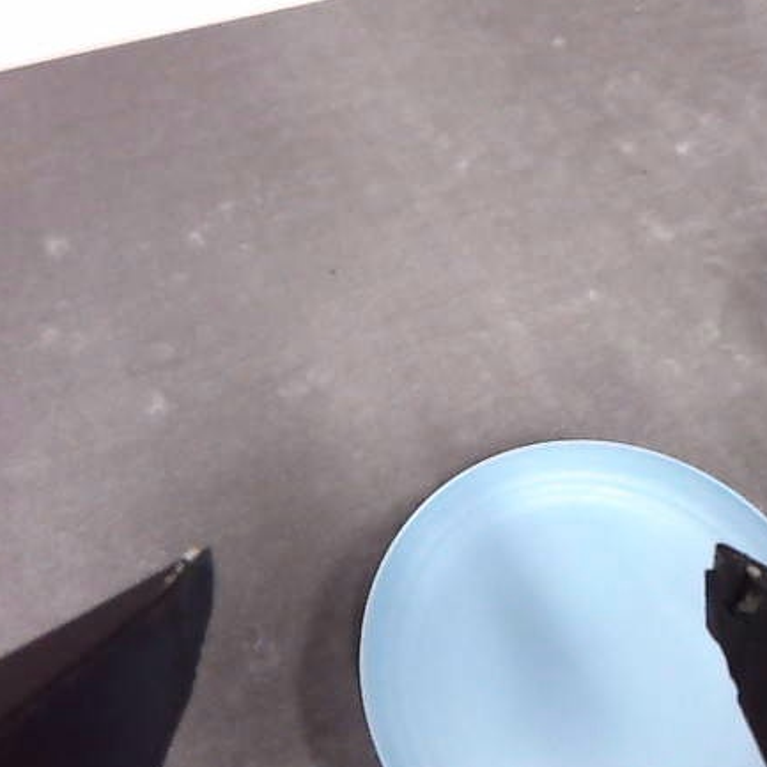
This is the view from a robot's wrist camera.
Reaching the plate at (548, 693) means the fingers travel 3.7 cm to the right, 16.1 cm down and 16.5 cm forward.
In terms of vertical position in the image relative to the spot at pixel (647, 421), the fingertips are further down.
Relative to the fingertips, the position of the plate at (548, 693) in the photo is lower.
